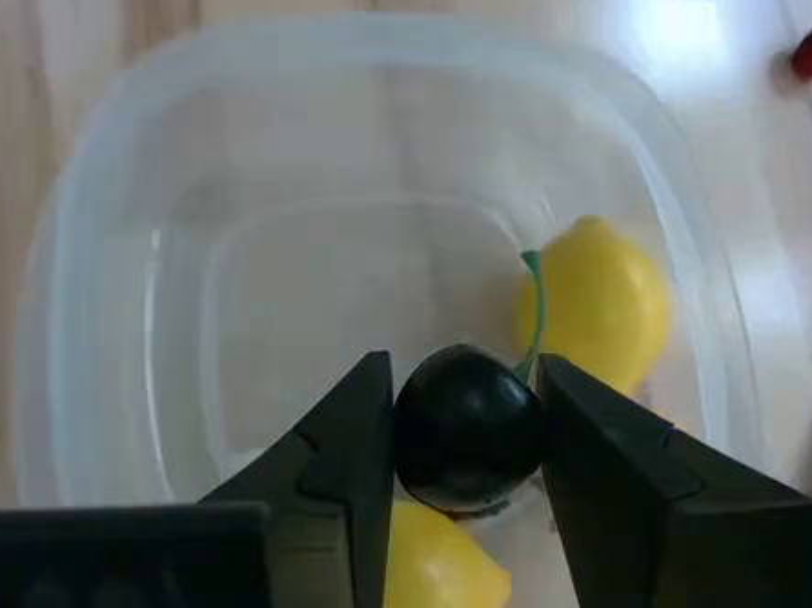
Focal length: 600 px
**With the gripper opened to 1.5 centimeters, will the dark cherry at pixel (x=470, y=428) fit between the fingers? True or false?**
False

